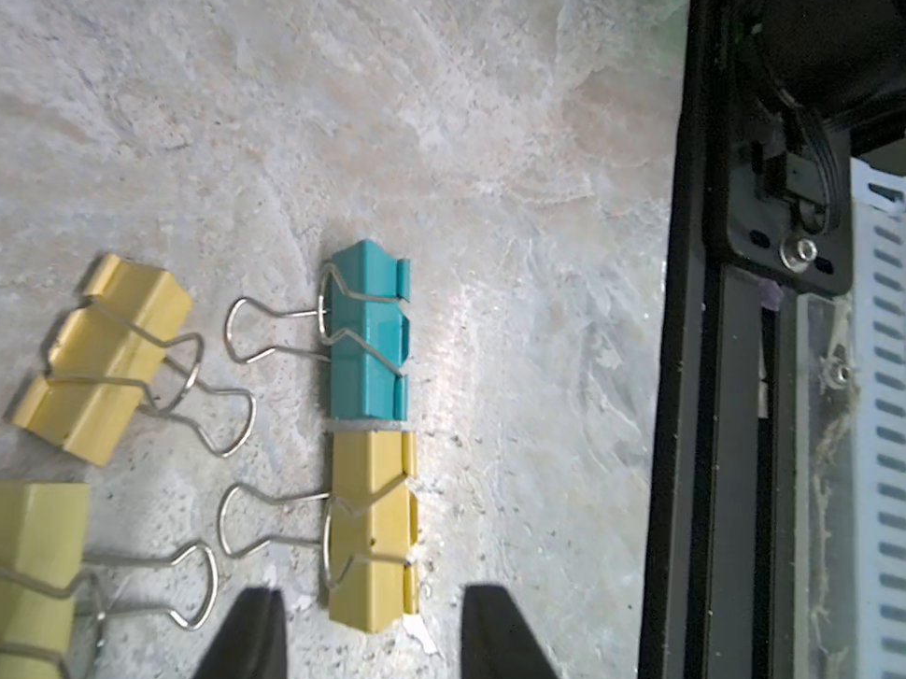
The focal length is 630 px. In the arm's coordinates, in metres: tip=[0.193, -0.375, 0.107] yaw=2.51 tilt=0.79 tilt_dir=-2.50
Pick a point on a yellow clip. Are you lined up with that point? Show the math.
Yellow clip: at (371, 534)
Going straight down, the gripper lands at: (280, 537)
Offset right in the picture ≈ 0.023 m
Offset up in the picture ≈ 0.002 m
Picture right, in the arm's axes = (cos(yaw), sin(yaw)) = (cos(2.51), sin(2.51)) = (-0.807, 0.590)
Picture up, in the arm's axes = (-sin(yaw), cos(yaw)) = (-0.590, -0.807)
Move = offset right × picture right + offset up × picture up = 0.023 × (-0.807, 0.590) + 0.002 × (-0.590, -0.807) = (-0.020, 0.012) m
Goal = tip + move = (0.193, -0.375) + (-0.020, 0.012) = (0.173, -0.363) m
Length of the move = √((-0.020)² + 0.012²) = 0.023 m
Lined up (within 0.02 m)? 0.023 ≥ 0.02, so no
